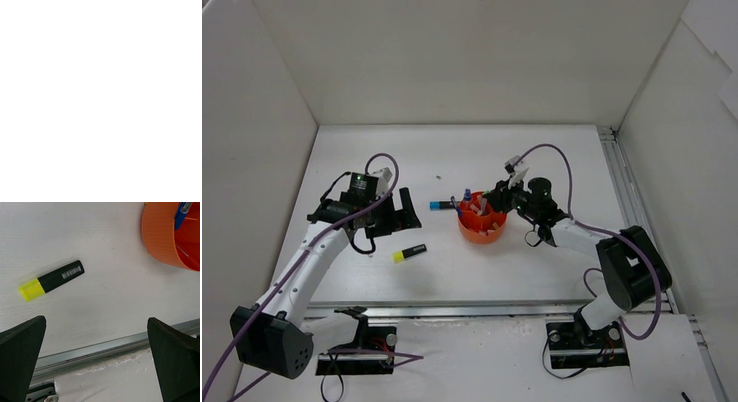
Ignoring sideways offset, the tub at x=162, y=234 is ahead of the fingertips along the gripper's pointing direction by 15.8 centimetres.
Measured sideways from the fingers, the position of the yellow highlighter at x=51, y=280 is 7.2 centimetres left.
Compared with the fingertips, the tub at x=162, y=234 sits off to the side by 9.6 centimetres right.
The remaining forward travel before the fingers are even with the yellow highlighter at x=51, y=280 is 10.8 centimetres.
